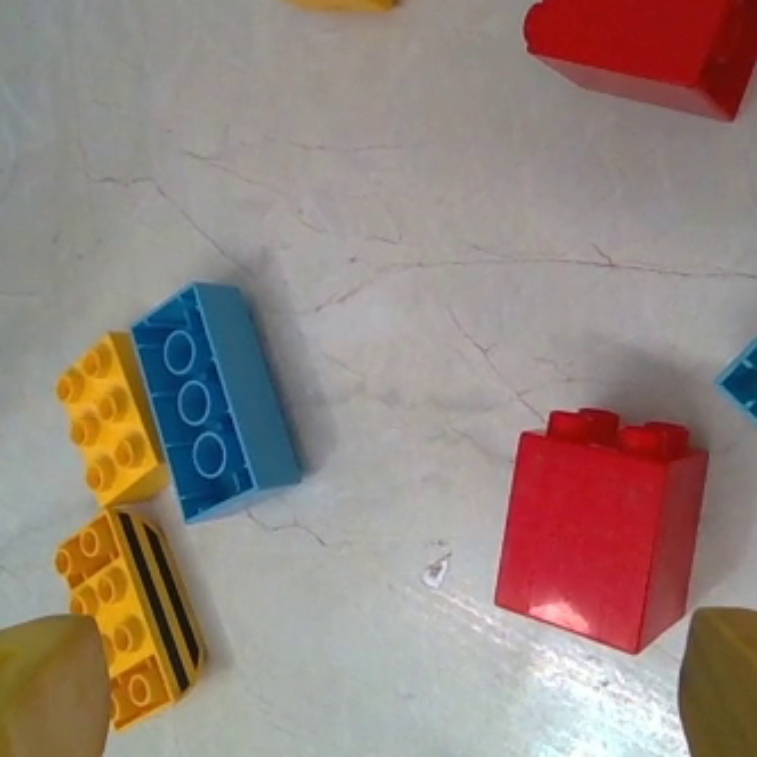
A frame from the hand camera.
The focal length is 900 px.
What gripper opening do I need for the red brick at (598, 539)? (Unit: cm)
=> 4.0 cm.
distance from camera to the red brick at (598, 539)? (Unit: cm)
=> 17.9 cm.
